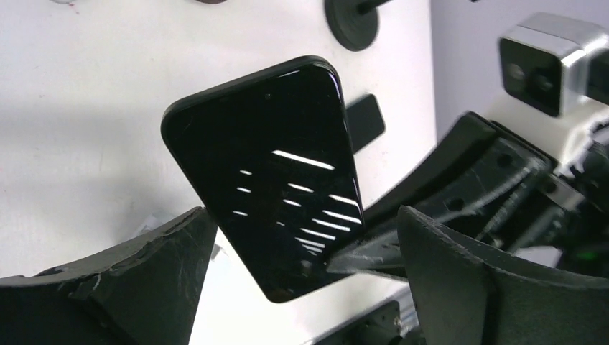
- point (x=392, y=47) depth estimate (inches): 21.3
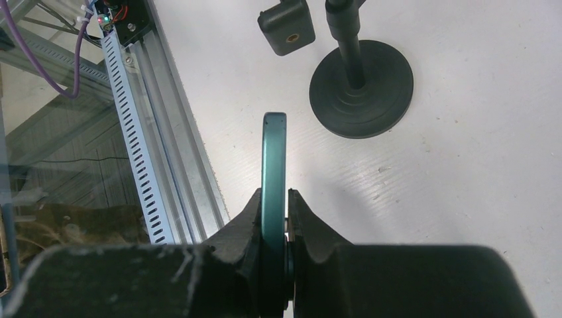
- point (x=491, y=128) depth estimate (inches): 10.8
